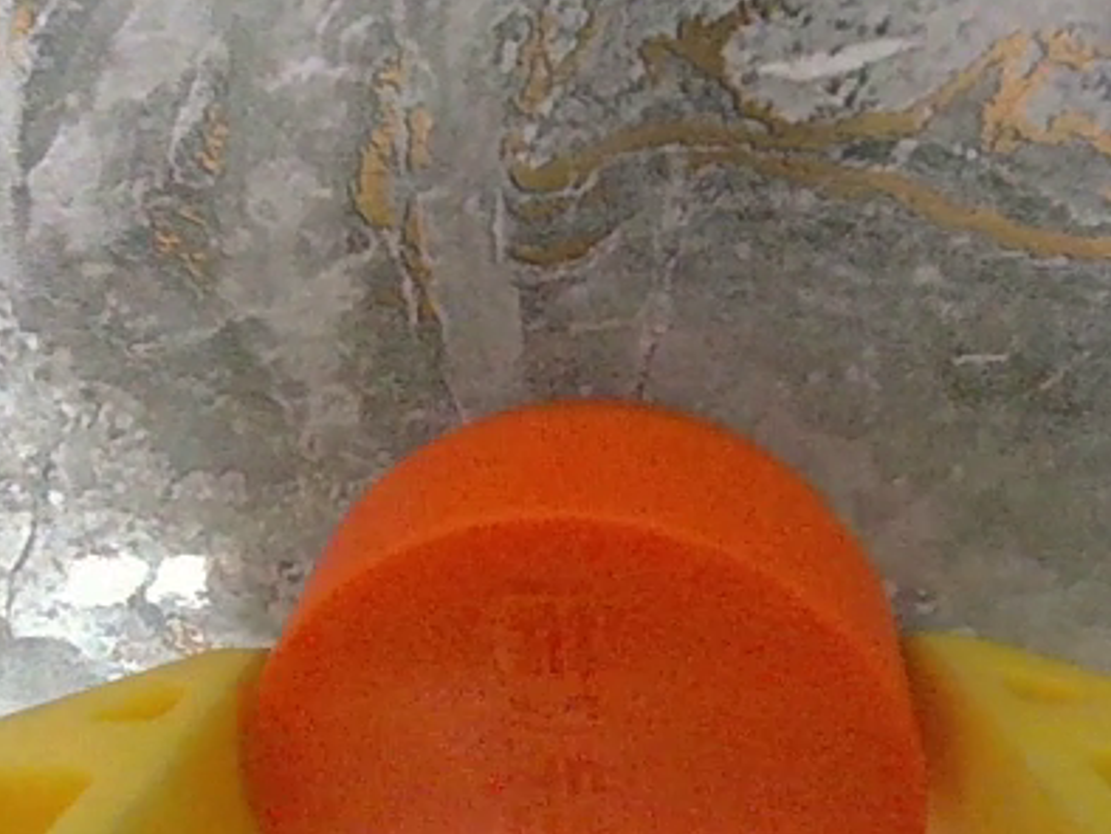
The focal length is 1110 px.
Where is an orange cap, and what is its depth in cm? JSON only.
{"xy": [585, 686], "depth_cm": 7.6}
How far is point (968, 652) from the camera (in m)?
0.09
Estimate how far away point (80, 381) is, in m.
0.09
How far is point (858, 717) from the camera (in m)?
0.07
